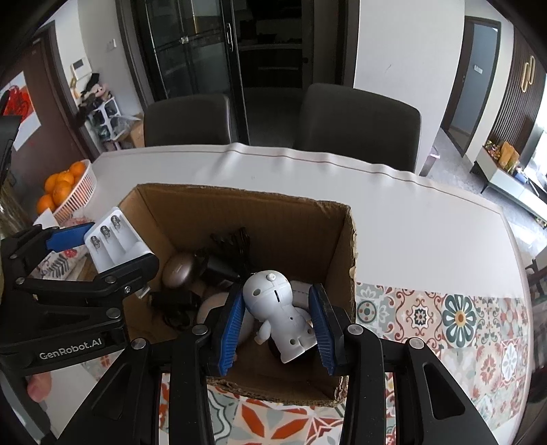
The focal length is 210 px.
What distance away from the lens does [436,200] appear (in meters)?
0.37

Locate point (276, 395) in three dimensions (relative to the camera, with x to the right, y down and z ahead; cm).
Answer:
(0.0, 8.7, 9.0)

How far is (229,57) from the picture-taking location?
0.96 metres

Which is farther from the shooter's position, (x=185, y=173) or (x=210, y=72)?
(x=210, y=72)

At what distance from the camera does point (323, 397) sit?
0.09 m

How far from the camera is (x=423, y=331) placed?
231 millimetres

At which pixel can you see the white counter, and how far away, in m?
(393, 205), 0.366 m

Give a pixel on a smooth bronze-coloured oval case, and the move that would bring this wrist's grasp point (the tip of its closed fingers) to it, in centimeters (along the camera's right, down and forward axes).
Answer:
[178,270], offset (-13.5, 1.2, 13.5)

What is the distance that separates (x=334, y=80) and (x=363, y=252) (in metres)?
1.31

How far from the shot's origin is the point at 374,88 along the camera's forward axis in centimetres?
88.4

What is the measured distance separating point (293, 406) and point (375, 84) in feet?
4.45

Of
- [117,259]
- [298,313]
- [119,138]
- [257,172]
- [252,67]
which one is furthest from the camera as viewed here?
[252,67]

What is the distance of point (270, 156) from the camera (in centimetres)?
46.2

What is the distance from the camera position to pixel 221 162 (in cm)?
45.9

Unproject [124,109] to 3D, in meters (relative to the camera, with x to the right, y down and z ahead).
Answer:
(-1.343, -1.121, 1.245)

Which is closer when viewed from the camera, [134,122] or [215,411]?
[215,411]

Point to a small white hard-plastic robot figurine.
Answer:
[277, 308]

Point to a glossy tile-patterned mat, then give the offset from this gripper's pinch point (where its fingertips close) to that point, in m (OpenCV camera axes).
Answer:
[427, 318], offset (0.227, 0.089, 0.112)

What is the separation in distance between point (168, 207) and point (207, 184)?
21.7cm

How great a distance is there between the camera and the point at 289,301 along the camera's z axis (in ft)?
0.36

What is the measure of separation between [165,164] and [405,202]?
0.58 metres
